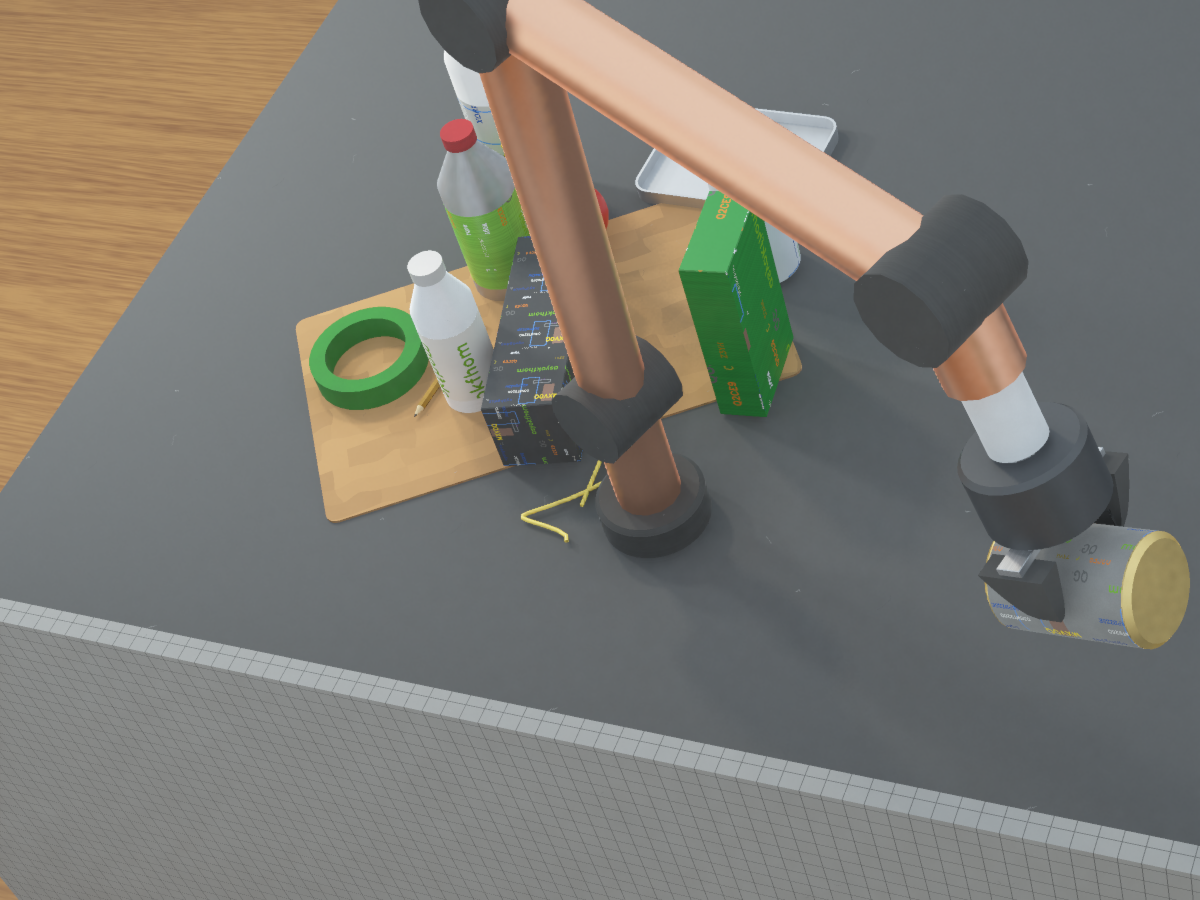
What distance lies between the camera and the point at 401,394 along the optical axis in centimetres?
205.6

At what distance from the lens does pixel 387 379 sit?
204.0 centimetres

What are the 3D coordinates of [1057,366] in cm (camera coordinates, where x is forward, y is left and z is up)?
(189.8, -37.7, 6.9)

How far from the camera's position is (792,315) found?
6.597 ft

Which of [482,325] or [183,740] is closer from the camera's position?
[183,740]

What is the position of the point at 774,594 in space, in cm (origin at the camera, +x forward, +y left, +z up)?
(181.0, -13.7, -11.4)

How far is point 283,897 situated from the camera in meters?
1.96

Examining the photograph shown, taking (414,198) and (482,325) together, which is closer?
(482,325)

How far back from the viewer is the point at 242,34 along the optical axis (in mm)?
3717

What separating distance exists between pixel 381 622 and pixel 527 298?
314 millimetres

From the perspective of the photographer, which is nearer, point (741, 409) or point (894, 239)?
point (894, 239)

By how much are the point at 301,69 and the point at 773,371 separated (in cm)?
74.9

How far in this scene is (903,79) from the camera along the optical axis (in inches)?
86.04

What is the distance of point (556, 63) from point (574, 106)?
0.84 m

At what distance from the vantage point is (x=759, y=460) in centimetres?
190.7

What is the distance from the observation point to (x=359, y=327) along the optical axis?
2.11 m

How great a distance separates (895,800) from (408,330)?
78.9cm

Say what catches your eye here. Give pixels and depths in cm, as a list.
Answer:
- bottle [450, 331]: 194.9 cm
